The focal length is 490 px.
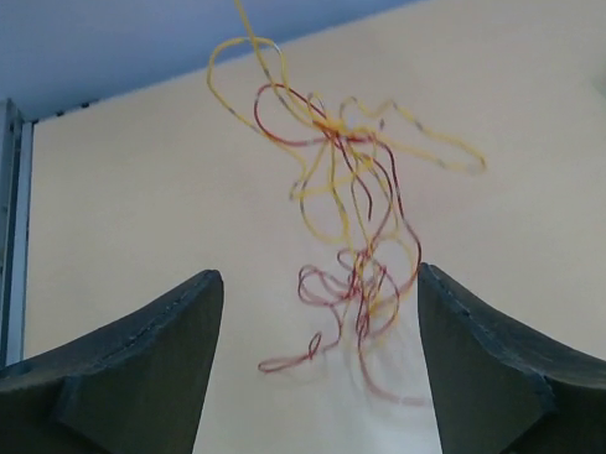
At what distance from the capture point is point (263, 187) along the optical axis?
0.436m

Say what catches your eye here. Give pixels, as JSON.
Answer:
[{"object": "cables", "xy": [346, 224]}]

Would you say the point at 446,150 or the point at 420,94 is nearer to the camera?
the point at 446,150

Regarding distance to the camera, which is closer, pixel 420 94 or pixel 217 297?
pixel 217 297

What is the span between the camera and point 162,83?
55.8 cm

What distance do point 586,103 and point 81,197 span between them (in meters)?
0.477

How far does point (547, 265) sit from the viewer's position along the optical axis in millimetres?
343

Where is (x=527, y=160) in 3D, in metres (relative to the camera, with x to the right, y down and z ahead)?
(0.191, -0.057, 0.402)

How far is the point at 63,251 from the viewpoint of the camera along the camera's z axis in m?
0.432

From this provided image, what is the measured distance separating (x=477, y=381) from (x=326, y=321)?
265mm

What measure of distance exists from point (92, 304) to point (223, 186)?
14.5 centimetres

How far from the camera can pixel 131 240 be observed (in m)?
0.426

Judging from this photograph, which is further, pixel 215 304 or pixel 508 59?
pixel 508 59

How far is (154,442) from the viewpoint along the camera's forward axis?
0.317 ft

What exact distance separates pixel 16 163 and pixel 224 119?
22.0 centimetres

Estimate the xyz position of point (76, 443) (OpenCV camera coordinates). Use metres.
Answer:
(-0.031, 0.030, 0.069)

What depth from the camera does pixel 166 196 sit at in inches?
17.74

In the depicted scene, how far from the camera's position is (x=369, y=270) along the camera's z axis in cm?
36.7
